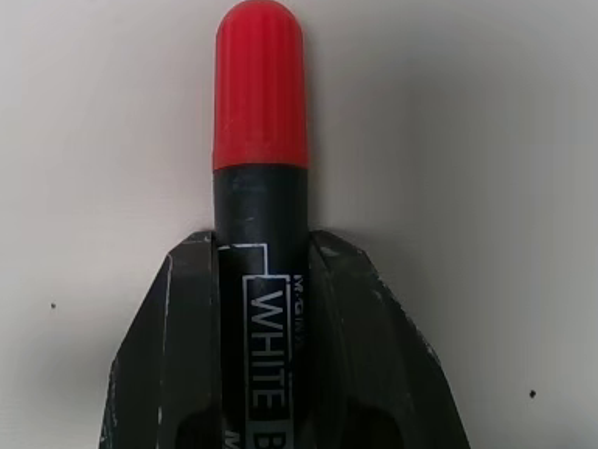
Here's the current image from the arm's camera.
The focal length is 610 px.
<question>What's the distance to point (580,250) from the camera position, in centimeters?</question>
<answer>~13.4 centimeters</answer>
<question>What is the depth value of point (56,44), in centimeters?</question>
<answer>~11.6 centimeters</answer>
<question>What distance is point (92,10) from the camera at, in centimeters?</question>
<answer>~11.7 centimeters</answer>
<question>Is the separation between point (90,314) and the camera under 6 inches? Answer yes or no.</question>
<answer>Yes</answer>
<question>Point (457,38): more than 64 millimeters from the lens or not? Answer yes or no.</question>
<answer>Yes</answer>
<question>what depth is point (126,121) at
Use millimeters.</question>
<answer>~117 millimeters</answer>
